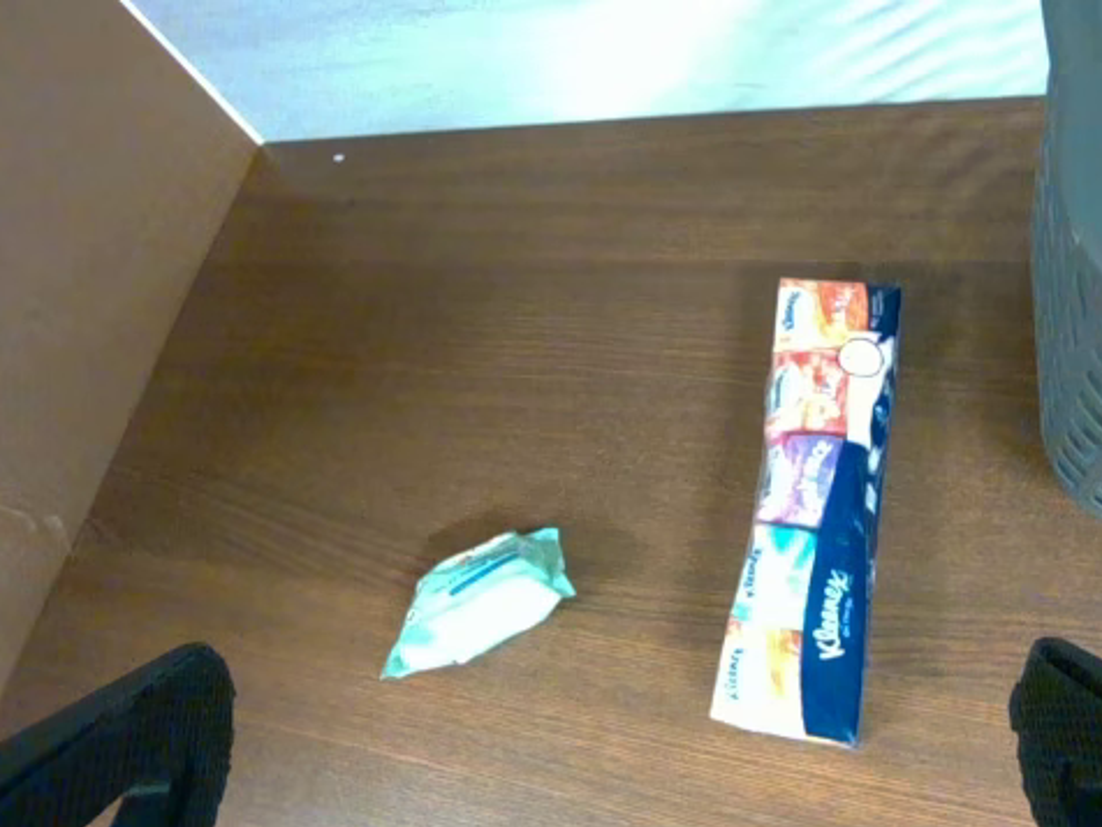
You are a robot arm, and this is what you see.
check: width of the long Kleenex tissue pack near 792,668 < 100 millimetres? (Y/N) Y
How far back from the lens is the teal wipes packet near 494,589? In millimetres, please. 449 millimetres
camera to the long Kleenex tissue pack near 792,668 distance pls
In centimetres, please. 38 centimetres
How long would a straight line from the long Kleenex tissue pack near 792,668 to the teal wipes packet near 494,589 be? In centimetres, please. 18 centimetres
